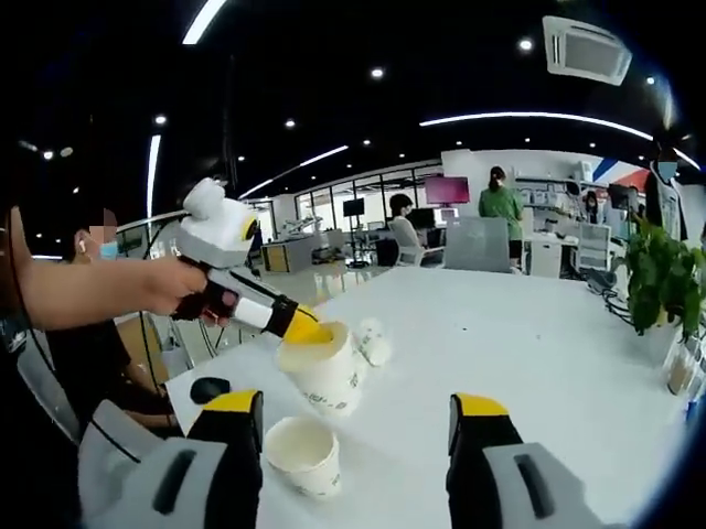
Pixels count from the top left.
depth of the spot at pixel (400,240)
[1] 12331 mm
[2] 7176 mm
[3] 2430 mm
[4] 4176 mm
[3]
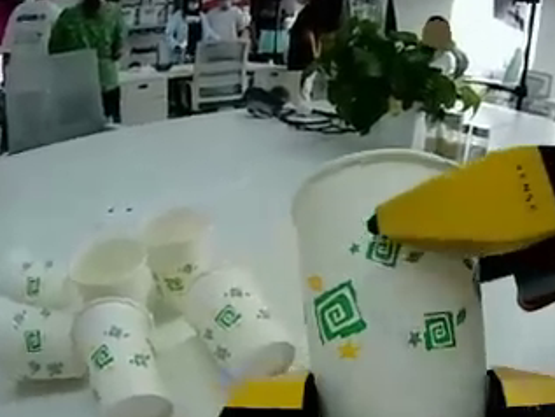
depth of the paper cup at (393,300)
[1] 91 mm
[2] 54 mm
[1]
